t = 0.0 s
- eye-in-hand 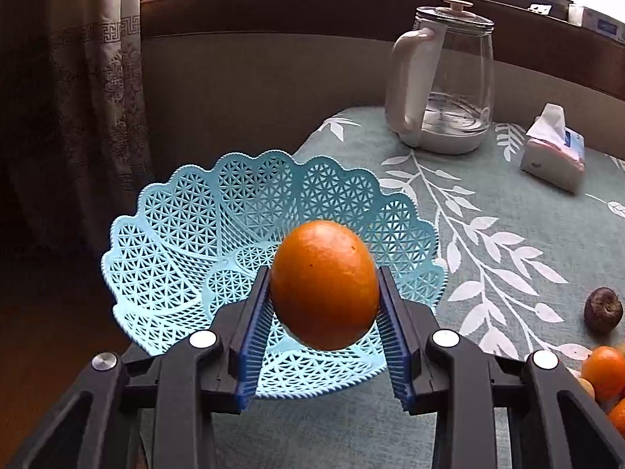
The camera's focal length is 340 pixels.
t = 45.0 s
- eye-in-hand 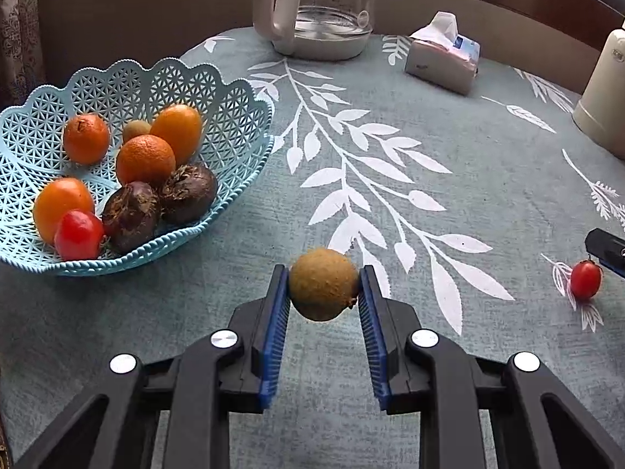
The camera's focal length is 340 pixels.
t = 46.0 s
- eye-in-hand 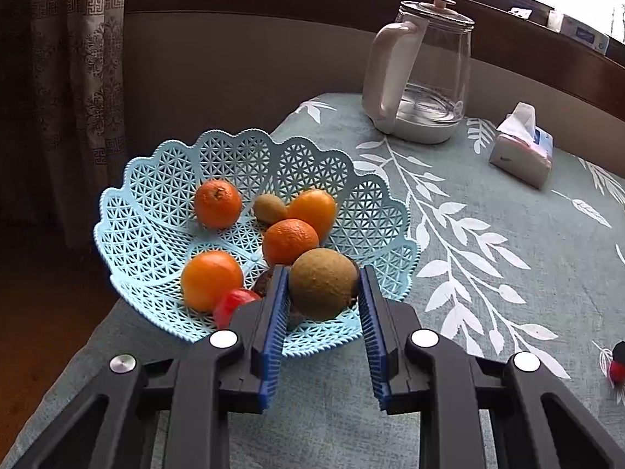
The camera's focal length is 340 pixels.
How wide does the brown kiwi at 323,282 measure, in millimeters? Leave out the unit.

23

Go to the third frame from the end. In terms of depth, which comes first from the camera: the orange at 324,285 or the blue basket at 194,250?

orange

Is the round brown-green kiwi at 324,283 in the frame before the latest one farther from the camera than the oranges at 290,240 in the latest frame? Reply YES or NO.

NO

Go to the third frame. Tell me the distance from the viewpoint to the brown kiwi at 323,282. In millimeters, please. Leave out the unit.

108

